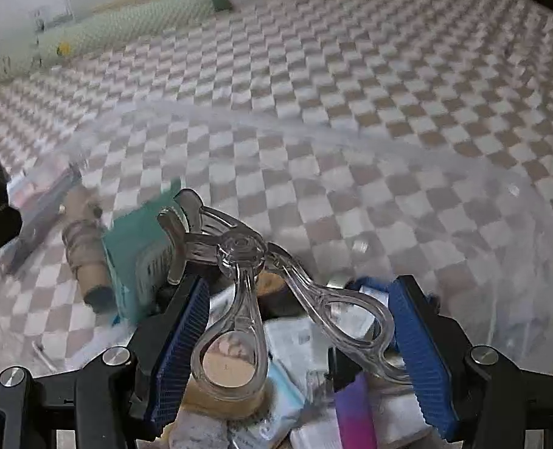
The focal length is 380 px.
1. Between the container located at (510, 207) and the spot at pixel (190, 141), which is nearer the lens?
the container located at (510, 207)
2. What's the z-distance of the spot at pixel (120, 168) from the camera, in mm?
591 mm
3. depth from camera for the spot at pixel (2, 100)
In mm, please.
894 mm
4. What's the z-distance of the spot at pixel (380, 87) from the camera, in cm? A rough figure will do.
62 cm
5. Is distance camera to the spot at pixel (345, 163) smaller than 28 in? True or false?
true
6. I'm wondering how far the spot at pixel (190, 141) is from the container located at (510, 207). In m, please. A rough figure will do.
0.49 m
